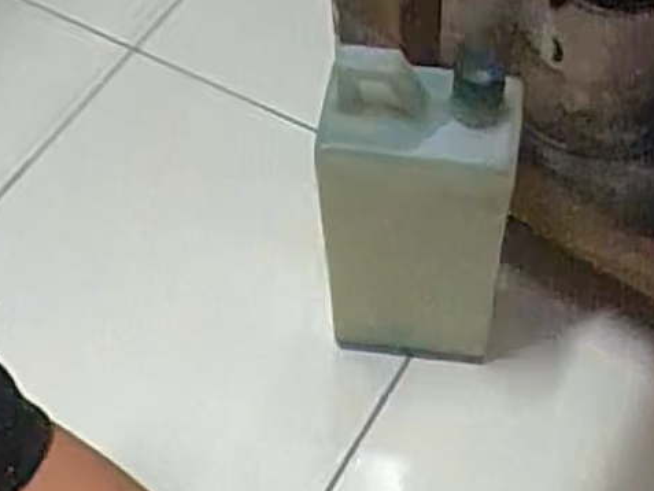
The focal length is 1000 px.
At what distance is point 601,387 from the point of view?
1.972 feet

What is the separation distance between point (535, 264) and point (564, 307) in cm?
3.4

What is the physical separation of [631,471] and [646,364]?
0.081 m

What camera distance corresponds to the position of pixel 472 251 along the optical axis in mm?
503

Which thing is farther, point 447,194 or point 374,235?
point 374,235

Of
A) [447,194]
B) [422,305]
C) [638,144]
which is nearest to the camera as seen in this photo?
[447,194]

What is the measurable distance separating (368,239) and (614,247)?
0.140 metres

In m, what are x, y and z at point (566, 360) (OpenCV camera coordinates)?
(0.149, 0.071, 0.603)

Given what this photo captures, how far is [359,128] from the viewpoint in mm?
472

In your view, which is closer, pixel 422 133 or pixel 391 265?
pixel 422 133

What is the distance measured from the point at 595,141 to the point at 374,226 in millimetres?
124

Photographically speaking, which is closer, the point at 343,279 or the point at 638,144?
the point at 638,144

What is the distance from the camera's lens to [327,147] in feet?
1.538

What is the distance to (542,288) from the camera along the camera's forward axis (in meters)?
0.582

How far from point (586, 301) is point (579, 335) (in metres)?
0.026

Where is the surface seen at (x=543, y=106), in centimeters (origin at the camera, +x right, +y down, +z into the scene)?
(11.3, -7.2, 51.7)

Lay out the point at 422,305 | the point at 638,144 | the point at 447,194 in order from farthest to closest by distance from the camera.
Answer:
the point at 422,305
the point at 638,144
the point at 447,194

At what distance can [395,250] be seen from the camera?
0.524m

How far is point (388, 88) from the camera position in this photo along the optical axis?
18.14 inches

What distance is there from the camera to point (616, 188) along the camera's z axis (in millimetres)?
525

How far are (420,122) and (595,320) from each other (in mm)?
187

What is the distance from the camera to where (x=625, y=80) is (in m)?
0.481

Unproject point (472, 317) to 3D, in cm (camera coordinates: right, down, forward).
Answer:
(8.3, 4.1, 55.7)
